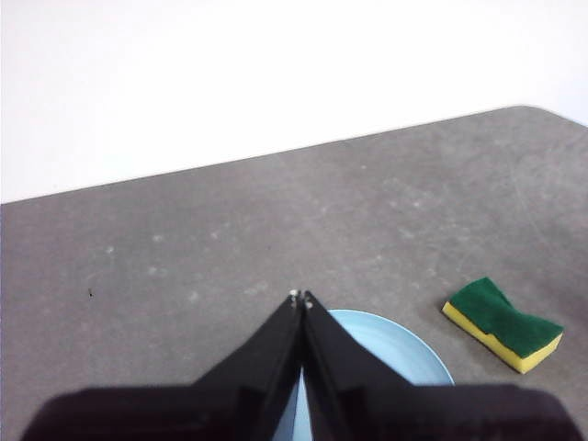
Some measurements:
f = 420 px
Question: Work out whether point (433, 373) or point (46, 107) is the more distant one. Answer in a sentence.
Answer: That's point (46, 107).

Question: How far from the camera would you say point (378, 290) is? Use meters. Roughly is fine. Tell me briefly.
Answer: 0.54 metres.

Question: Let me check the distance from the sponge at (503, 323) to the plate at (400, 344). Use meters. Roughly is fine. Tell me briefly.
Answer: 0.11 metres or so.

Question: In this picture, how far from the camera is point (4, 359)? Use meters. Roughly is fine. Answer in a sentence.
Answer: It's about 0.44 metres away.

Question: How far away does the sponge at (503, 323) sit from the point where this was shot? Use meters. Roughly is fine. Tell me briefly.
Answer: 0.45 metres, roughly.

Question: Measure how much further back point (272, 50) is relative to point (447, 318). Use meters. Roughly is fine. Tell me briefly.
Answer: Close to 0.25 metres.

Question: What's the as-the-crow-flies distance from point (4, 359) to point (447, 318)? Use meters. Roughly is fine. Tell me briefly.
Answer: Roughly 0.49 metres.

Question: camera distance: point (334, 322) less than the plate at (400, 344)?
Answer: yes

